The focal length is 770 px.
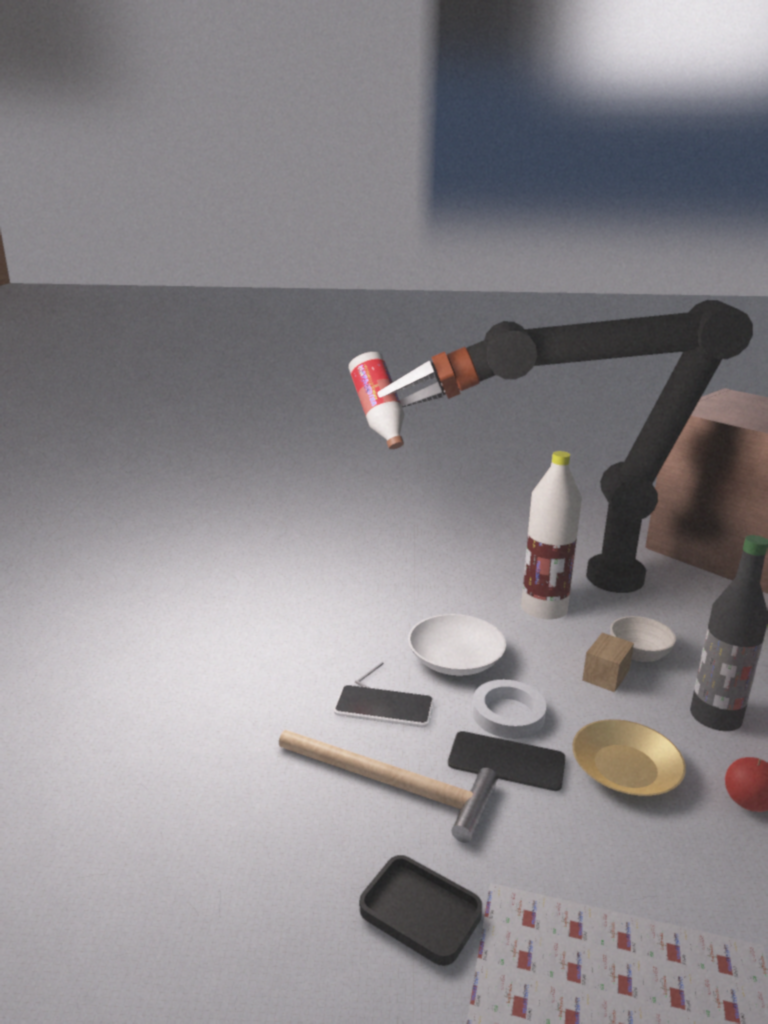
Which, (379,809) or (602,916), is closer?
(602,916)

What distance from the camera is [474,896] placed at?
34.03 inches

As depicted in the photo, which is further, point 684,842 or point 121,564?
point 121,564

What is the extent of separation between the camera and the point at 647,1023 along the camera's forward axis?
753 millimetres

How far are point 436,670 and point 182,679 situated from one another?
16.29 inches

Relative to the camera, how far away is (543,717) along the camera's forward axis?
3.756ft

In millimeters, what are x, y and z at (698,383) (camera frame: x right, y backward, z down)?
(560, -1366, -229)

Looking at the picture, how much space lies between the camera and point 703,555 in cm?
160.6

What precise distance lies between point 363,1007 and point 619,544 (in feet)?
3.220

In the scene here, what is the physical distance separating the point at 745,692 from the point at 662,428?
50.4 cm

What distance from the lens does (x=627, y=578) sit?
1.507 metres

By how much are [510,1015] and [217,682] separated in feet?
2.175

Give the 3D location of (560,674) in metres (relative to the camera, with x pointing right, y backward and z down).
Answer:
(0.293, -1.273, 0.270)

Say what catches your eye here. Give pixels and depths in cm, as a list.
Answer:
- bowl (456, 644): 134.3 cm
- phone (508, 760): 107.4 cm

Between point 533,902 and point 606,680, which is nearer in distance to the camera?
point 533,902

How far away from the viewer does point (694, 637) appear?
137.9cm

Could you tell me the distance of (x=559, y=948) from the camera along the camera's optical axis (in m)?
0.824

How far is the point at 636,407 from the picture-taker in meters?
2.723
